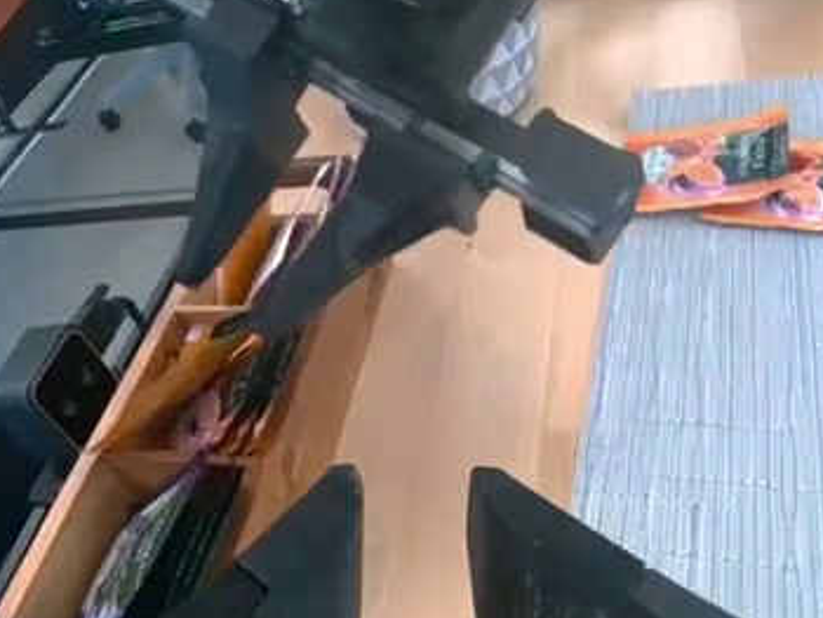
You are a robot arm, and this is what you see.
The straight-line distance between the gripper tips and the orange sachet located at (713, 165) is 33.3 centimetres.
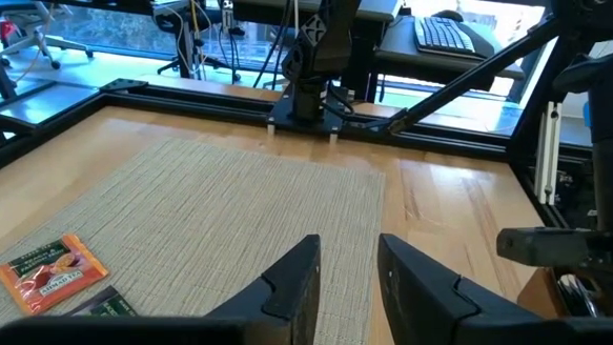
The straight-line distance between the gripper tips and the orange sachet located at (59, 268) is 34.5 centimetres.
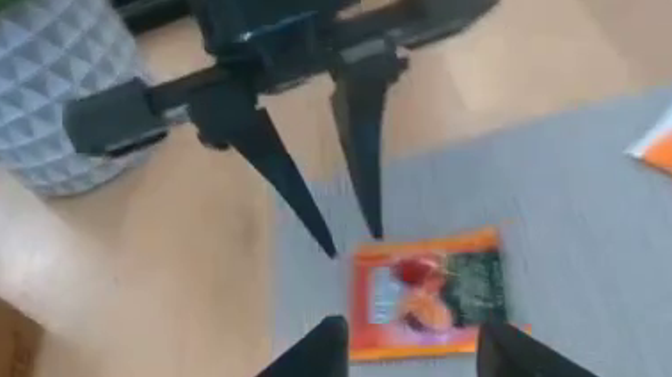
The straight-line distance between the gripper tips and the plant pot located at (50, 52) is 33.9 centimetres.
